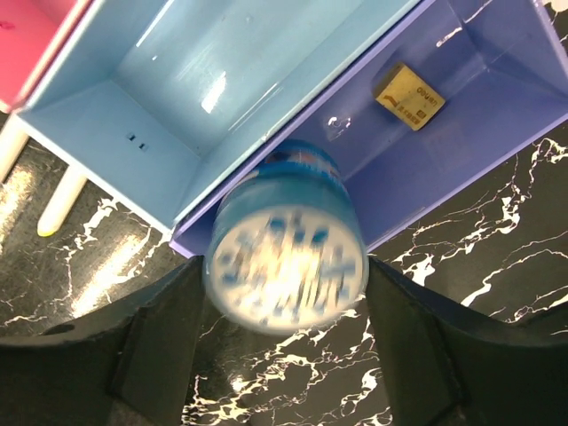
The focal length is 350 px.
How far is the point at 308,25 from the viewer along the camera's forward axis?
0.583 feet

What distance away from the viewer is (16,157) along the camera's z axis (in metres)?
0.222

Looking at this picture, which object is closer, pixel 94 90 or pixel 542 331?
pixel 94 90

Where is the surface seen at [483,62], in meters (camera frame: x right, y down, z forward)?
(0.104, -0.082, 0.182)

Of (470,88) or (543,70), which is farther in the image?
(470,88)

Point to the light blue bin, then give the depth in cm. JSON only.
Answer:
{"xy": [221, 80], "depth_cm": 19.2}

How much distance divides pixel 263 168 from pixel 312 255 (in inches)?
1.94

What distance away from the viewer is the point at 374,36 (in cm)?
11.8

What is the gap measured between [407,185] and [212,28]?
12.9 centimetres

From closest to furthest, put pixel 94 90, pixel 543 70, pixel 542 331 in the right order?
pixel 543 70, pixel 94 90, pixel 542 331

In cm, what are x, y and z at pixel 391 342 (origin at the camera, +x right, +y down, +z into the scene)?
(3.2, 3.9, 10.7)

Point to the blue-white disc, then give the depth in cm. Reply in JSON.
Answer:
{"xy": [286, 235], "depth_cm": 11.2}

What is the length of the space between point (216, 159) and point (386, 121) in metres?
0.101

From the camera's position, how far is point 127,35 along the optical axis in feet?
0.550

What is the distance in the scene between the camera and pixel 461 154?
158 mm

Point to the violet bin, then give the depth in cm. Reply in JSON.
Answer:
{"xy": [484, 84], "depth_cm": 17.6}

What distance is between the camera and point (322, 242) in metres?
0.112

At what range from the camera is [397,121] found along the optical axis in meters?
0.202

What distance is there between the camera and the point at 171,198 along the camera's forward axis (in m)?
0.168

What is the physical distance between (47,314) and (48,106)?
0.239 metres
